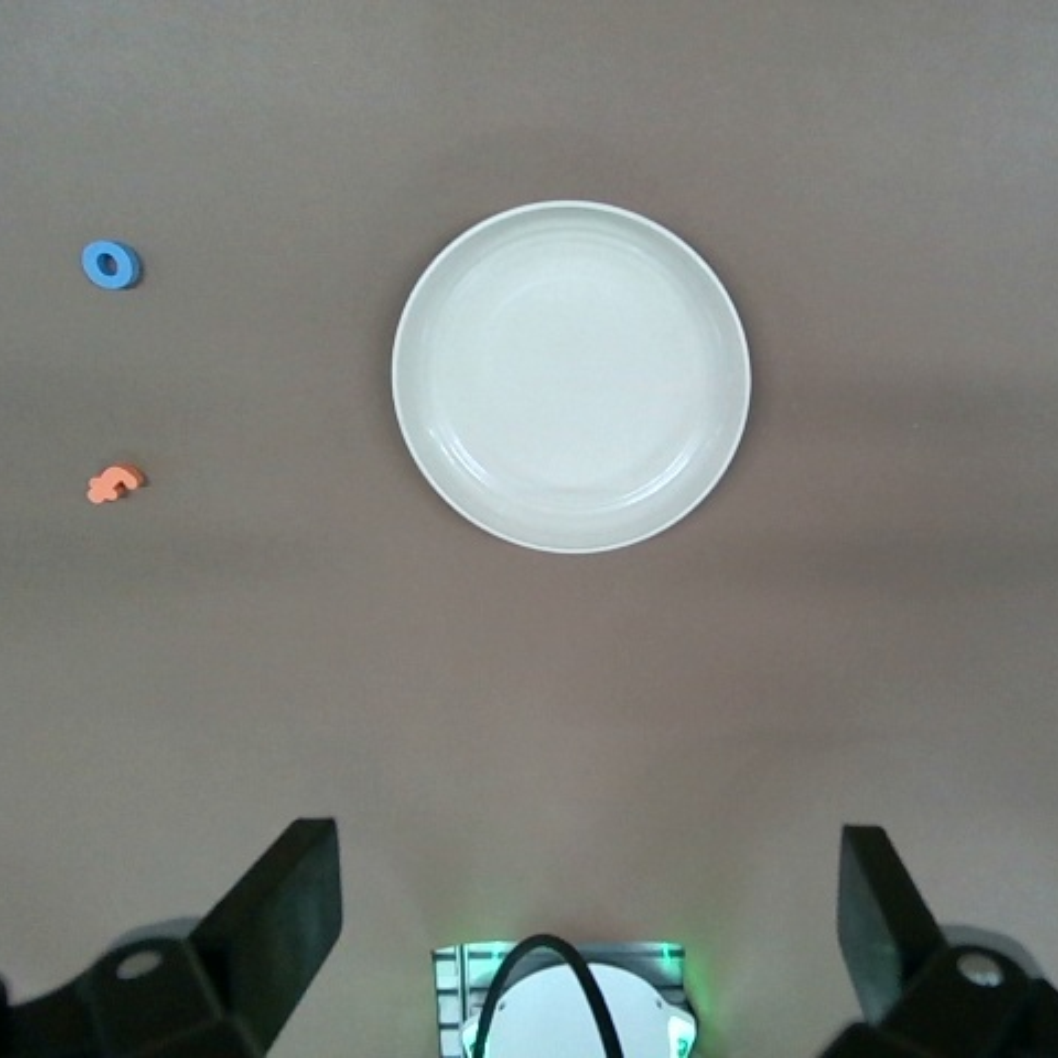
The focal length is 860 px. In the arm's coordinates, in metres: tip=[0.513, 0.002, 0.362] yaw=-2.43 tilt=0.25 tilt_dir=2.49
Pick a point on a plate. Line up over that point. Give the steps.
Plate: pixel (571, 364)
Where the gripper would land: (594, 417)
Error right in the image ≈ -0.012 m
Error up in the image ≈ 0.031 m
Image right, in the arm's axes = (cos(yaw), sin(yaw)) = (cos(-2.43), sin(-2.43)) = (-0.757, -0.653)
Image up, in the arm's axes = (-sin(yaw), cos(yaw)) = (0.653, -0.757)
Move = error right × image right + error up × image up = -0.012 × (-0.757, -0.653) + 0.031 × (0.653, -0.757) = (0.029, -0.016) m
Goal = tip + move = (0.513, 0.002) + (0.029, -0.016) = (0.542, -0.014) m
Length of the move = √(0.029² + (-0.016)²) = 0.033 m
Lined up before the move (within 0.02 m)? 0.033 ≥ 0.02, so no
